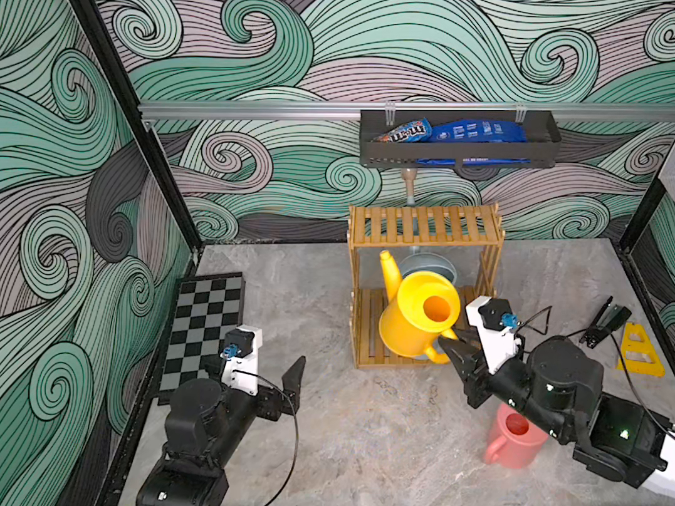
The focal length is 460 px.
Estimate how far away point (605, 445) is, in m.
0.481
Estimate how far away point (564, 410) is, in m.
0.495
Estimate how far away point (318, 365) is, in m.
1.000
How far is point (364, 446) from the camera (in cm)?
88.4
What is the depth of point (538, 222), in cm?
123.1
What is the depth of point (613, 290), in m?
1.140
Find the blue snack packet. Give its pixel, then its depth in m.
(512, 131), 0.942 m
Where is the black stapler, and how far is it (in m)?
(614, 316), 1.050 m
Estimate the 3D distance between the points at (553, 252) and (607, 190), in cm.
20.4
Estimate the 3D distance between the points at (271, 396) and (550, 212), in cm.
89.4
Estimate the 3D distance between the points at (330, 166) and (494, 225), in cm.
44.8
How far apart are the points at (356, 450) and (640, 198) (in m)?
0.930
